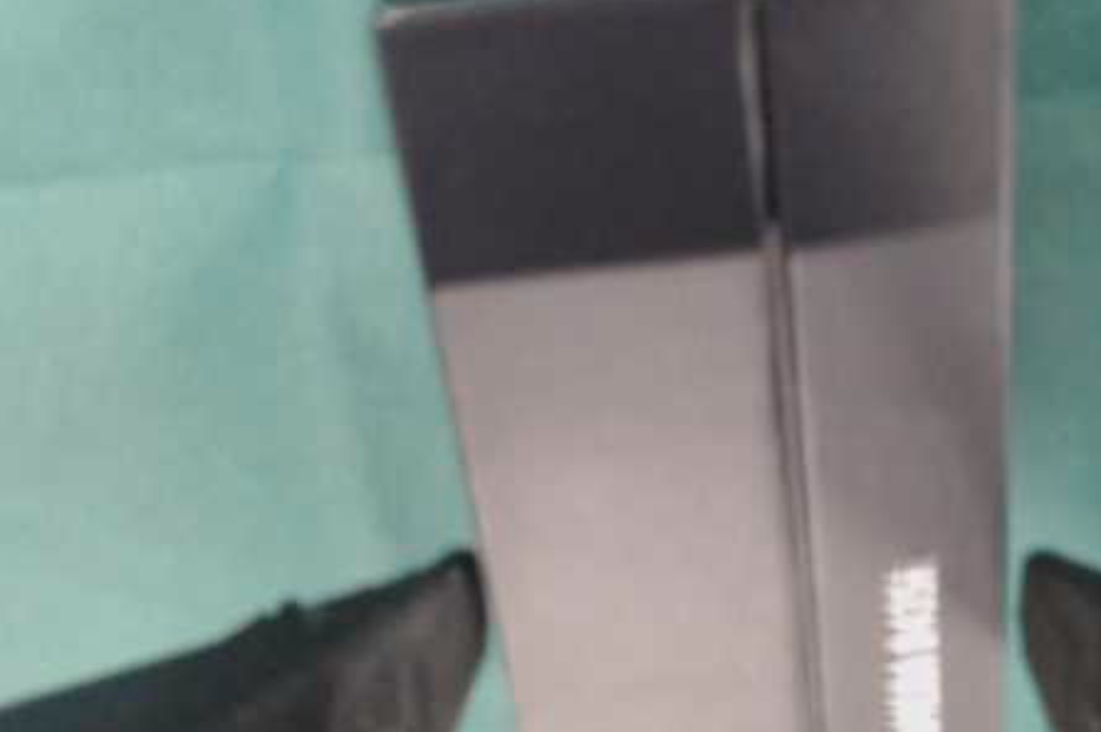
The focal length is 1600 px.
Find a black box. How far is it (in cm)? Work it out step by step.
Position in the image: (726, 518)
Endpoints: (476, 511), (1005, 511)
Apparent size = 1005 - 476 = 529 px
Physical size ≈ 5.2 cm
Depth = focal length · physical size / apparent size = 1600 · 5.2 / 529 = 15.7 cm
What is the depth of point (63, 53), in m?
0.215
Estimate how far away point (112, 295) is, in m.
0.235
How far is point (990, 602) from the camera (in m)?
0.164
